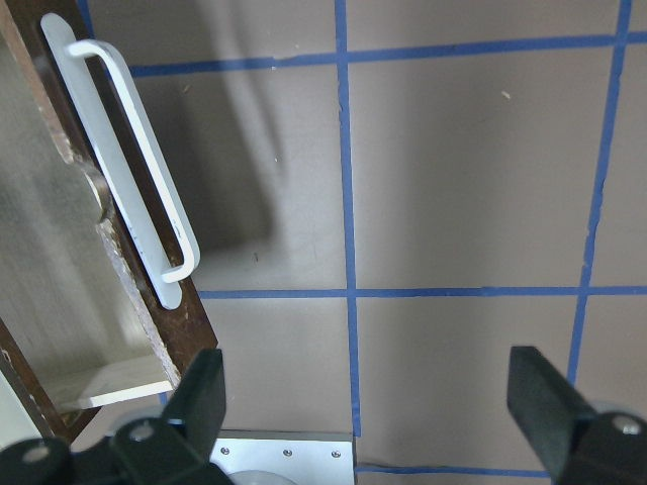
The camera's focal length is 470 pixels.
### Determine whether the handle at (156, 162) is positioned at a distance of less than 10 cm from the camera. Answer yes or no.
no

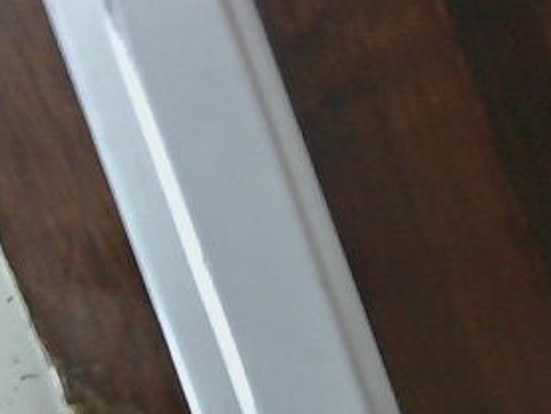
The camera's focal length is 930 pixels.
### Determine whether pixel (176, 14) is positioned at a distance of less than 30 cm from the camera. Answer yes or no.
yes

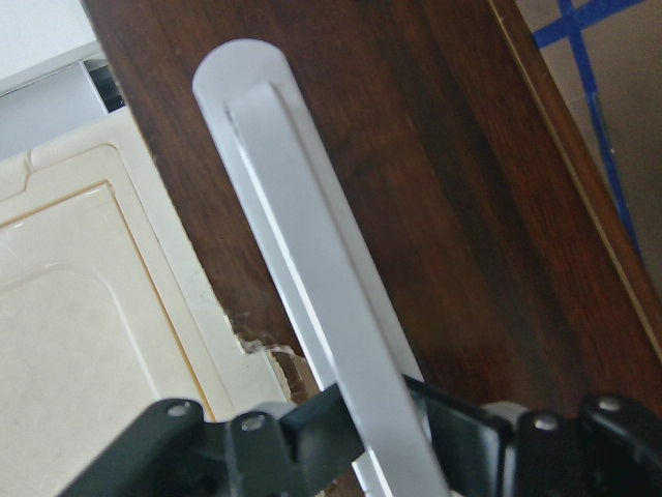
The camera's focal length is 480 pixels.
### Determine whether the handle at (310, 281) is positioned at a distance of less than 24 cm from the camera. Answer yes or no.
yes

